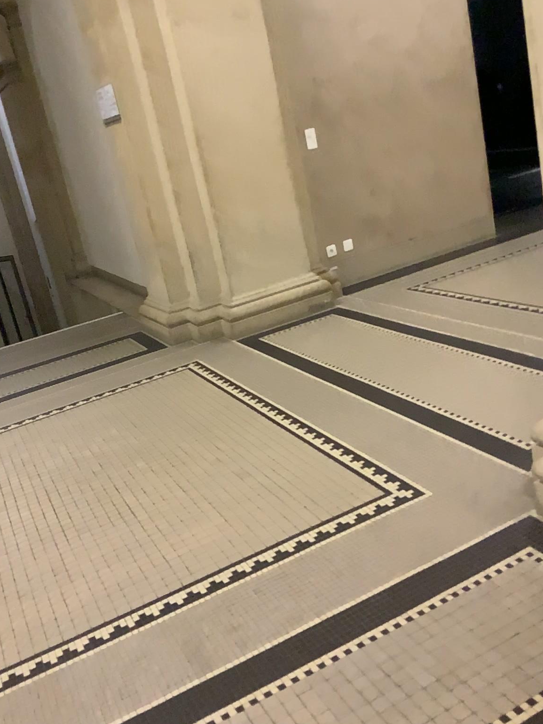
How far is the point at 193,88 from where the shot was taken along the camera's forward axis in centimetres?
480

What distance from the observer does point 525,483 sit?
2.63 metres

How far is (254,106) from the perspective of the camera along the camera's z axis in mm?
4794

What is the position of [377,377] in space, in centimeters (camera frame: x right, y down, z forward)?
(54, 8, 383)

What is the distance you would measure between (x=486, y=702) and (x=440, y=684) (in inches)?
4.5

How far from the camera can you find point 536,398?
3.24 meters

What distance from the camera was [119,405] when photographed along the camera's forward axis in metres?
4.27

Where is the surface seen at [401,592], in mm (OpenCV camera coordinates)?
(375, 663, 2204)

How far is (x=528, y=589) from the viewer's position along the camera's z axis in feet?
6.93

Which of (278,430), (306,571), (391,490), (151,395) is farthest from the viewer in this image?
(151,395)

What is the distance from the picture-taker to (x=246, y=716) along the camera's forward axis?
1876mm

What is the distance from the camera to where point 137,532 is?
2.84 meters

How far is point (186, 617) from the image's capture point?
2.30 meters

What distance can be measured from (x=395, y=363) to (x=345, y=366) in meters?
0.27

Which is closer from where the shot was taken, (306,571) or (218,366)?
(306,571)

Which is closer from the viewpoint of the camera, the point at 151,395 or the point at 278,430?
the point at 278,430

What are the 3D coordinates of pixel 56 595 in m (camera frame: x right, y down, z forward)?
(-0.73, 0.79, 2.54)

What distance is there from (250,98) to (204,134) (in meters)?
0.38

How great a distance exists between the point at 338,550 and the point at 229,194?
306 cm

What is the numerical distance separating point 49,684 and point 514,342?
2.79 metres

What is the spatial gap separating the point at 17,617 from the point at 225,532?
0.75 m

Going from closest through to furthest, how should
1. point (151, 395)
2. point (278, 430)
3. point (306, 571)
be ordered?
point (306, 571), point (278, 430), point (151, 395)
